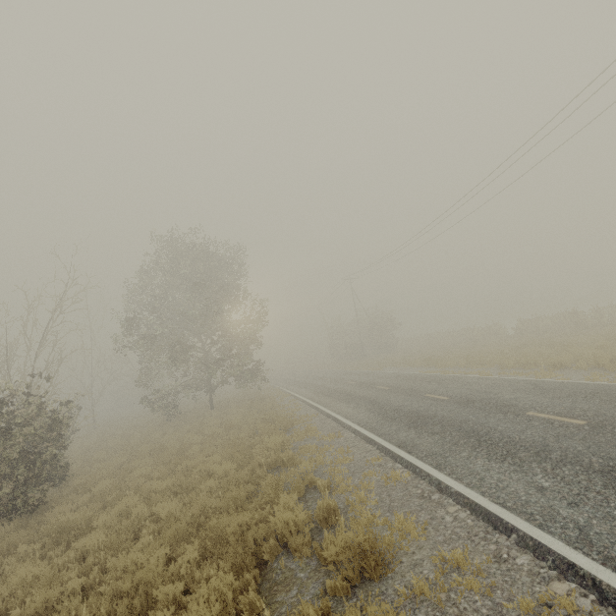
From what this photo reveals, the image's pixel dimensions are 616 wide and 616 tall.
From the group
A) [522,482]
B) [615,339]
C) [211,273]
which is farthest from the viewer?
[211,273]

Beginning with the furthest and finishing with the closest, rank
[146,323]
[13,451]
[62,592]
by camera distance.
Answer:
[146,323]
[13,451]
[62,592]

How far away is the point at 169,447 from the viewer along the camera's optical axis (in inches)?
576

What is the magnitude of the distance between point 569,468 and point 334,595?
4.54m

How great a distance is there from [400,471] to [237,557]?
405 cm

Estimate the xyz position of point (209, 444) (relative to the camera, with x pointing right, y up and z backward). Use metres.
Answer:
(-4.39, -6.12, -14.02)

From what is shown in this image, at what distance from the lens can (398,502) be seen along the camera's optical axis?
242 inches

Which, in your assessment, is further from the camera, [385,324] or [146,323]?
[385,324]

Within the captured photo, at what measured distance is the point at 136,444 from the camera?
715 inches

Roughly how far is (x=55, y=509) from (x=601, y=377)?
17841 mm

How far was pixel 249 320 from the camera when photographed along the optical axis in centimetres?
2372

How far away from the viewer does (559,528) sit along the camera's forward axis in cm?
427

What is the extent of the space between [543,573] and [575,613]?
0.57 metres

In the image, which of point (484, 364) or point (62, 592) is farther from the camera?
point (484, 364)

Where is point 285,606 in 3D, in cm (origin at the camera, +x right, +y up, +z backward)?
(-31, -413, -433)

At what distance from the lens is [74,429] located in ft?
55.8

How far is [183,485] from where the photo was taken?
363 inches

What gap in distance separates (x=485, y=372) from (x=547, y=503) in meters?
12.4

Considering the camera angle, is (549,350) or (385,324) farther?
(385,324)

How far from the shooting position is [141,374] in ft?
78.7

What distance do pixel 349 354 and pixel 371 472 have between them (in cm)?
3446
